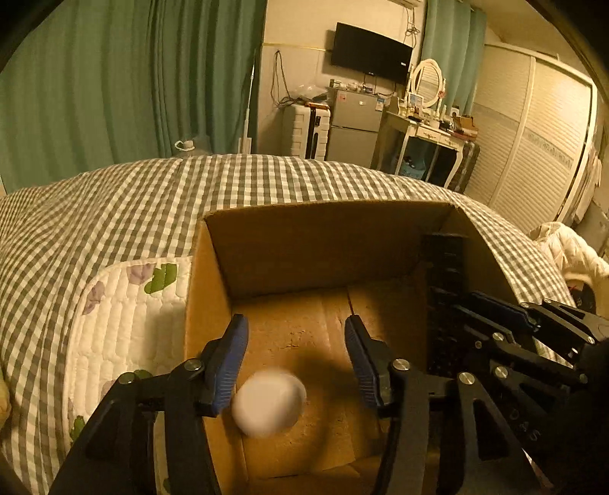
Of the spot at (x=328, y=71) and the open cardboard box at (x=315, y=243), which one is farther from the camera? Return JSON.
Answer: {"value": "spot at (x=328, y=71)"}
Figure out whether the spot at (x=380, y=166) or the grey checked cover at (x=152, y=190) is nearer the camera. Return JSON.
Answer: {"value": "grey checked cover at (x=152, y=190)"}
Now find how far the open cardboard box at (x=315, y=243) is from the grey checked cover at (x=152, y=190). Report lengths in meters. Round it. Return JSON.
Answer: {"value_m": 0.29}
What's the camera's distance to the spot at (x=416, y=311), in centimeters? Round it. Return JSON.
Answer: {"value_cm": 23}
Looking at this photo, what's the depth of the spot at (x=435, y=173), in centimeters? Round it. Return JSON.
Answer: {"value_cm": 207}
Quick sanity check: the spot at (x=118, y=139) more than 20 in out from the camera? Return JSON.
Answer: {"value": true}
